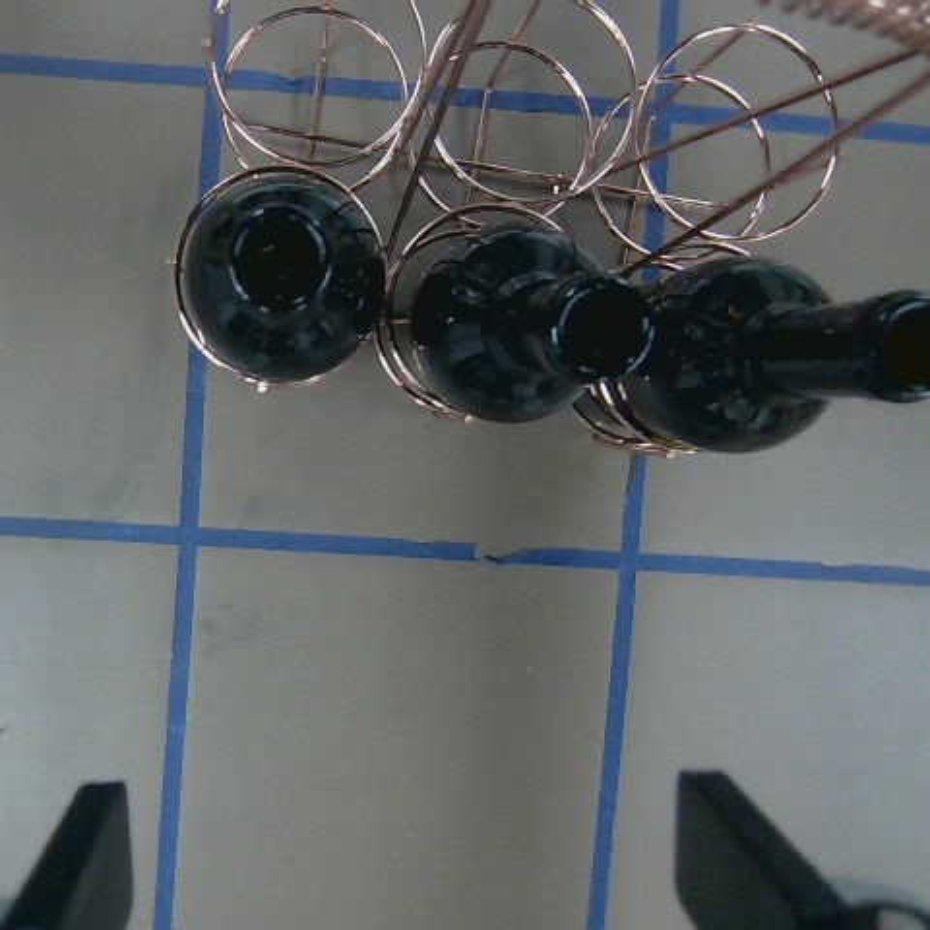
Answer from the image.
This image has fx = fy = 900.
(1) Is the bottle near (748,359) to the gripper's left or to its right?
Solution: right
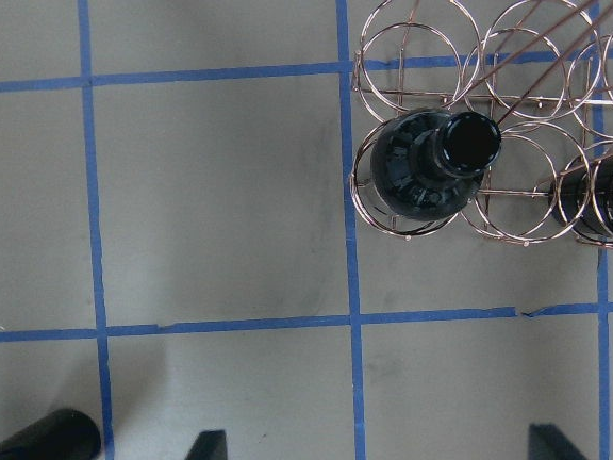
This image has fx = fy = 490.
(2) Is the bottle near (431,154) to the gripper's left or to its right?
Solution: right
